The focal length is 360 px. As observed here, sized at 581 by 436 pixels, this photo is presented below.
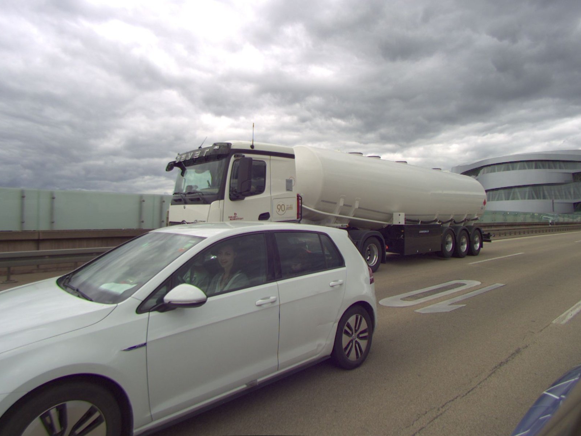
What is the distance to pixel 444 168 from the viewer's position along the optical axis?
1516cm

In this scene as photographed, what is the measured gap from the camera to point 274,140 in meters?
8.36

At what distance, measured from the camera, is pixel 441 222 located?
43.1 feet

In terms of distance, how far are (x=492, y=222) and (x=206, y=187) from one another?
29332mm

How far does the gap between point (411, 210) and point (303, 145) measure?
445cm

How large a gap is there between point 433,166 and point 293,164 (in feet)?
25.6

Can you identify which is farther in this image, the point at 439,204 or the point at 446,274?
the point at 439,204

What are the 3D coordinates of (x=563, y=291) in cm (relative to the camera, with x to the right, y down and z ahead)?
(550, 143, 772)

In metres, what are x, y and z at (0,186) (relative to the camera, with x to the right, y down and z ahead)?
(-6.82, -0.71, 8.02)

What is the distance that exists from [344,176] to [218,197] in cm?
392

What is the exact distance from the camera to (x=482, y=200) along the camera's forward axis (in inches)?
615

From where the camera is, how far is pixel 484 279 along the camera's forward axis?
9.16m

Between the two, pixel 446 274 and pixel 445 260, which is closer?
pixel 446 274

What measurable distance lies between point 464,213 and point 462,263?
11.6 feet

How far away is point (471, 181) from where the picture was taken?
602 inches

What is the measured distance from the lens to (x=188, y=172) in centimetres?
843

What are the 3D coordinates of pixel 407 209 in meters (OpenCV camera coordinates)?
(3.69, -0.28, 11.75)

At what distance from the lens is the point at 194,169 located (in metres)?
8.49

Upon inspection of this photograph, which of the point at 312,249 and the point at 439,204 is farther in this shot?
the point at 439,204

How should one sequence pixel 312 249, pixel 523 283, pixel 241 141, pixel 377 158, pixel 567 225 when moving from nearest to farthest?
pixel 312 249
pixel 241 141
pixel 523 283
pixel 377 158
pixel 567 225

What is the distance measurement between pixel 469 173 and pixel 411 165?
570 centimetres

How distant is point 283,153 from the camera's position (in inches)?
312

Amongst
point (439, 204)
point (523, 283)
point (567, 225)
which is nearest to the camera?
point (523, 283)
